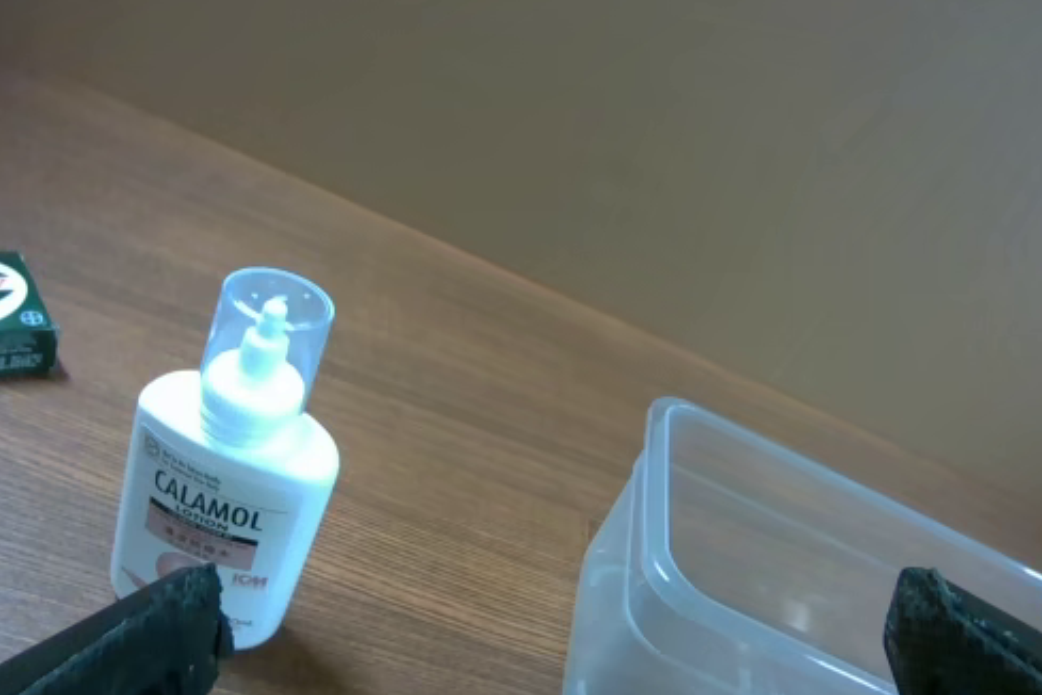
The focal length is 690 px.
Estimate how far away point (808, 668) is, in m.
0.226
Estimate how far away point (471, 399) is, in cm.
43.3
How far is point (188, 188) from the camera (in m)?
0.493
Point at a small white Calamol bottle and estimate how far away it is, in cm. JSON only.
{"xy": [233, 459], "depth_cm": 19.4}
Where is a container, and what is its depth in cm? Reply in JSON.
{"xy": [751, 551], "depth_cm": 36.6}
